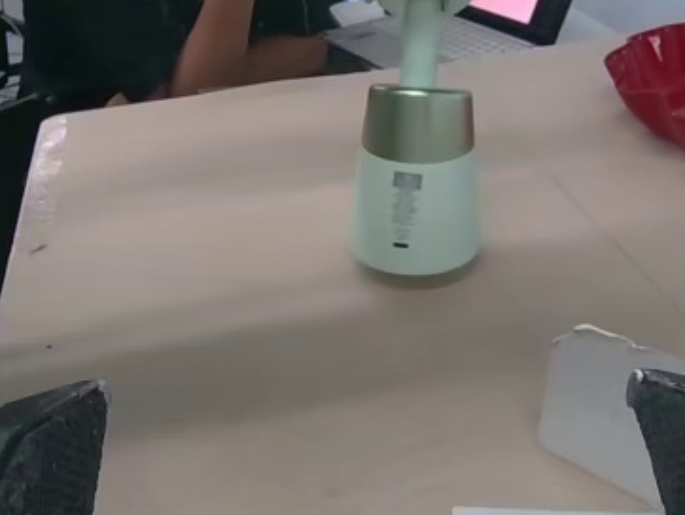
(1) Compare pixel (0,457) with pixel (364,390): which one is closer to the camera?
Solution: Pixel (0,457) sits closer.
(2) What depth would a depth sensor at the camera report for pixel (284,495)? No need to be exact.
Solution: Around 32 centimeters.
(3) What's the 3D distance pixel (364,390) to pixel (284,495)? No need to be exact.
Solution: Just about 7 centimeters.
(4) Does pixel (642,42) fall at a range of less than 37 centimeters from the camera? Return a boolean.
Solution: False
(5) Depth estimate for pixel (311,347), please. No need to be exact.
Solution: Roughly 41 centimeters.
